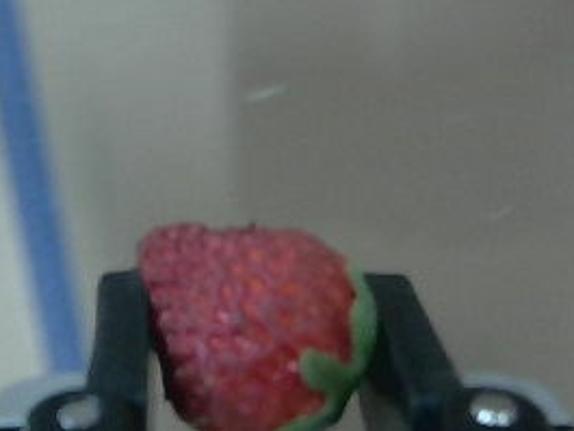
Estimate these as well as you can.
From the camera, the spot at (165,146) is more distant than the spot at (438,425) by seven centimetres.
Judging by eye, the spot at (72,63) is eighteen centimetres from the camera.
The direct distance between the spot at (438,425) and the spot at (72,63) works out to ten centimetres.
The spot at (189,157) has a depth from the camera of nineteen centimetres.
In this image, the depth of the spot at (369,390) is roughly fifteen centimetres.
Taking depth into account, the spot at (369,390) and the spot at (161,221) are six centimetres apart.
The distance from the camera to the spot at (161,221) comes out to nineteen centimetres.
The depth at the spot at (109,185) is nineteen centimetres.
